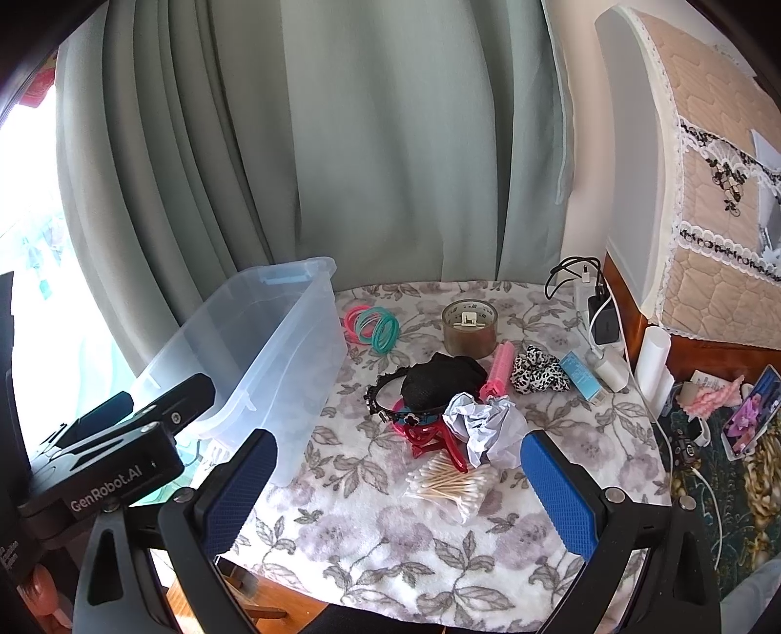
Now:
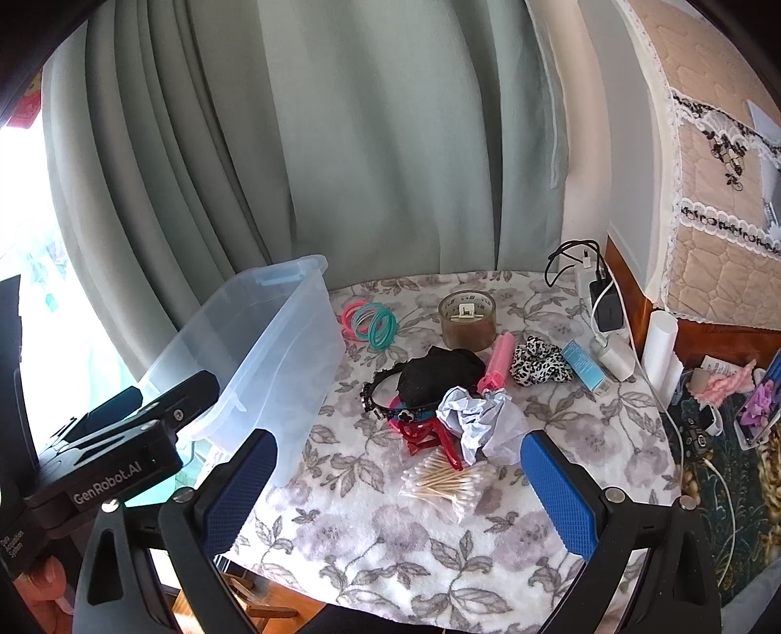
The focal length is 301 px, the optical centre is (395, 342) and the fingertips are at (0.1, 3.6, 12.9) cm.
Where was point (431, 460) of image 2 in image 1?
[435, 462]
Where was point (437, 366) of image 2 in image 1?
[440, 372]
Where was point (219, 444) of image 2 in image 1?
[226, 443]
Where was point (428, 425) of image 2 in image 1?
[433, 428]
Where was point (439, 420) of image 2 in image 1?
[446, 424]
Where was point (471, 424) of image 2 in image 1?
[478, 428]
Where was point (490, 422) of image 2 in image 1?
[496, 427]
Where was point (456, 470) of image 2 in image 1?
[461, 473]
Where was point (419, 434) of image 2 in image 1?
[423, 438]
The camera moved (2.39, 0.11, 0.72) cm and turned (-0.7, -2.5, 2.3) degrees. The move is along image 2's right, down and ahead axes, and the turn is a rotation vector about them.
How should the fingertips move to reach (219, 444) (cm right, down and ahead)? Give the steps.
Same point in image 1: (226, 443)
Lens distortion: too large to triangulate
Depth ≈ 23.8 cm
Right of the camera ≈ -16.7 cm
Down from the camera ≈ 9.6 cm
From the fingertips = (right, down, depth) - fingertips = (-16.7, 9.6, 23.8) - (0.1, 3.6, 12.9) = (-16.8, 6.0, 10.9) cm
Between the fingers? no
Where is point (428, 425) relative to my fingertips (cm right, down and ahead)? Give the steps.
Same point in image 1: (433, 428)
Lens distortion: small
With the camera's turn undone = (433, 428) rotated by (0.7, 2.5, -2.3) degrees = (450, 423)
Parallax in x = 450 - 428 = 22 px
Pixels from centre = 450 - 395 = 55 px
Depth = (focal length × move right - pixels from centre × move ahead) / parallax = (301 × 2.39 - 55 × 0.72) / 22 = (719.39 - 39.6) / 22 = 679.79 / 22 = 30.9 cm
Right of the camera ≈ 3.5 cm
Down from the camera ≈ 8.7 cm
From the fingertips = (right, down, depth) - fingertips = (3.5, 8.7, 30.9) - (0.1, 3.6, 12.9) = (3.4, 5.1, 18.0) cm
Between the fingers? no
